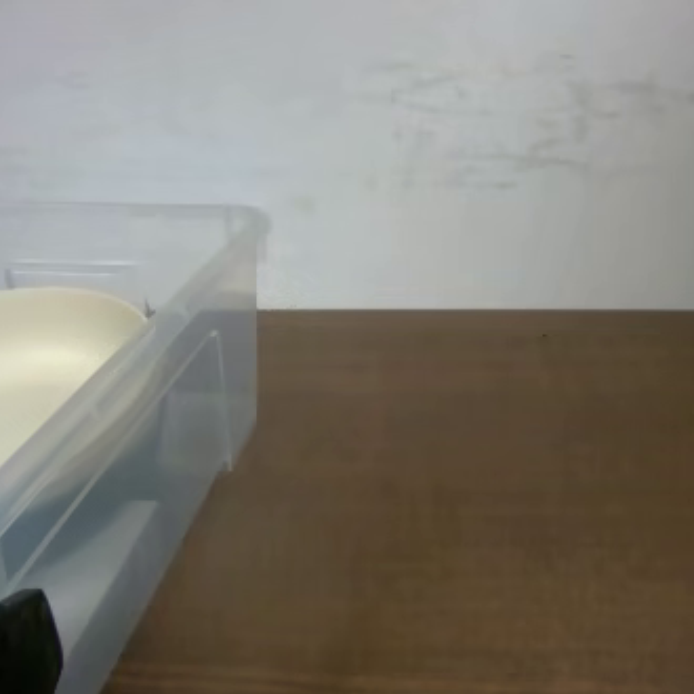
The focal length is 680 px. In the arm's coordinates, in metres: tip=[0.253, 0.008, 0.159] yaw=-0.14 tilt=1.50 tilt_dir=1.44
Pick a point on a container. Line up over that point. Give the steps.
Container: pixel (70, 524)
Going straight down, the gripper lands: below the image
Error right in the image ≈ -0.108 m
Error up in the image ≈ 0.109 m
Image right, in the arm's axes = (cos(yaw), sin(yaw)) = (cos(-0.14), sin(-0.14)) = (0.990, -0.140)
Image up, in the arm's axes = (-sin(yaw), cos(yaw)) = (0.140, 0.990)
Move = error right × image right + error up × image up = -0.108 × (0.990, -0.140) + 0.109 × (0.140, 0.990) = (-0.092, 0.123) m
Goal = tip + move = (0.253, 0.008) + (-0.092, 0.123) = (0.161, 0.131) m
Length of the move = √((-0.092)² + 0.123²) = 0.154 m
Already lined up (within 0.02 m)? 0.154 ≥ 0.02, so no
